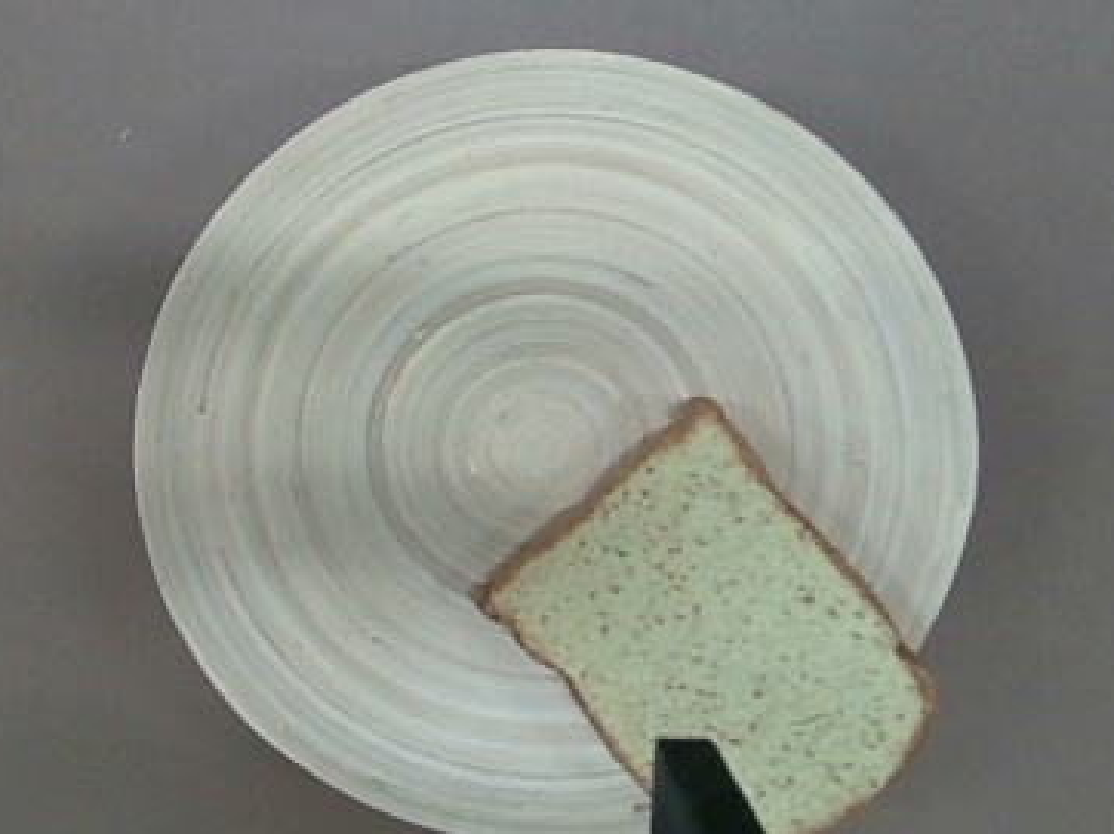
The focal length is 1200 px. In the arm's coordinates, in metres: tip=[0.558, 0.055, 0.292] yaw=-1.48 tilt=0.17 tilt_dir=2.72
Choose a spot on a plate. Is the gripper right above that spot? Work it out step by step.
Plate: pixel (478, 278)
Going straight down, the gripper lands at: (416, 298)
Gap right in the picture ≈ 0.023 m
Gap up in the picture ≈ 0.007 m
Picture right, in the arm's axes = (cos(yaw), sin(yaw)) = (cos(-1.48), sin(-1.48)) = (0.091, -0.996)
Picture up, in the arm's axes = (-sin(yaw), cos(yaw)) = (0.996, 0.091)
Move = gap right * picture right + gap up * picture up = 0.023 * (0.091, -0.996) + 0.007 * (0.996, 0.091) = (0.009, -0.022) m
Goal = tip + move = (0.558, 0.055) + (0.009, -0.022) = (0.567, 0.033) m
Distance to move = sqrt(0.009^2 + (-0.022)^2) = 0.024 m
Lined up (within 0.02 m)? 0.024 >= 0.02, so no
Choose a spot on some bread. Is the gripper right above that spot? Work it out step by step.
Bread: pixel (690, 604)
Going straight down, the gripper lands at: (416, 298)
Gap right in the picture ≈ 0.100 m
Gap up in the picture ≈ -0.106 m
Picture right, in the arm's axes = (cos(yaw), sin(yaw)) = (cos(-1.48), sin(-1.48)) = (0.091, -0.996)
Picture up, in the arm's axes = (-sin(yaw), cos(yaw)) = (0.996, 0.091)
Move = gap right * picture right + gap up * picture up = 0.100 * (0.091, -0.996) + (-0.106) * (0.996, 0.091) = (-0.096, -0.109) m
Goal = tip + move = (0.558, 0.055) + (-0.096, -0.109) = (0.462, -0.054) m
Distance to move = sqrt((-0.096)^2 + (-0.109)^2) = 0.145 m
Lined up (within 0.02 m)? 0.145 >= 0.02, so no
